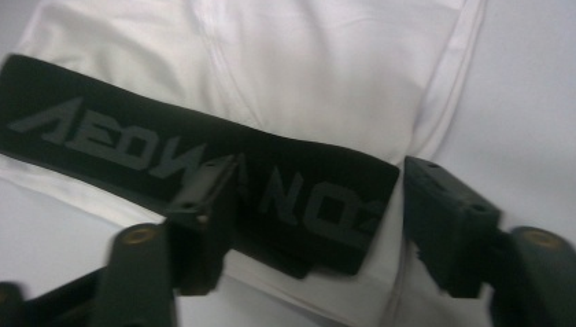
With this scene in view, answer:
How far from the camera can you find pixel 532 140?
12.8 cm

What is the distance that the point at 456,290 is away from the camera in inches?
2.85

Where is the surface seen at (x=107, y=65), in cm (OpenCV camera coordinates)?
(-10.1, -5.5, 16.5)

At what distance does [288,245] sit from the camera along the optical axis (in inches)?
3.86

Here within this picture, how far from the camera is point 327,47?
151mm

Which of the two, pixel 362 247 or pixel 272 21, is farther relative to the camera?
pixel 272 21

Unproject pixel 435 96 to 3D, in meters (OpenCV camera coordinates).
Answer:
(0.069, -0.031, 0.138)

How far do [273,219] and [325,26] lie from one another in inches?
4.20

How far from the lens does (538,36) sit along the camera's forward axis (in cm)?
14.0

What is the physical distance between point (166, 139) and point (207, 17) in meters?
0.085

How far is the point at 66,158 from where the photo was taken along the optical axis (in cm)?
12.6

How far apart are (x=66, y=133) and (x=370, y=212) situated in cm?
13.3

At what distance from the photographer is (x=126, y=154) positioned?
0.392 feet

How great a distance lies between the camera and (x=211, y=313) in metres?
0.127

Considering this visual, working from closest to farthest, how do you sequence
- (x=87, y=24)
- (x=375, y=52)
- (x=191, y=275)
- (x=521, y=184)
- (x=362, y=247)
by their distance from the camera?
(x=191, y=275)
(x=362, y=247)
(x=521, y=184)
(x=375, y=52)
(x=87, y=24)

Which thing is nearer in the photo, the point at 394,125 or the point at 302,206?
the point at 302,206

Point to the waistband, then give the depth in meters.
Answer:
(135,143), 0.120 meters

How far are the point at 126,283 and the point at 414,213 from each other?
0.076 meters
